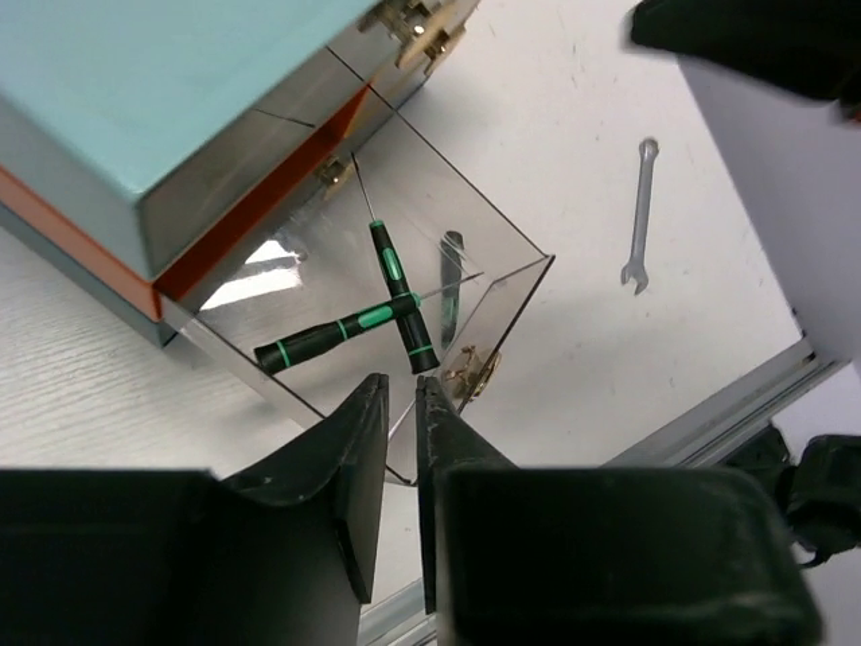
Would the green-handled screwdriver @ [410, 326] remain out ahead of the end effector after it moves 90 millimetres forward? Return a boolean. true
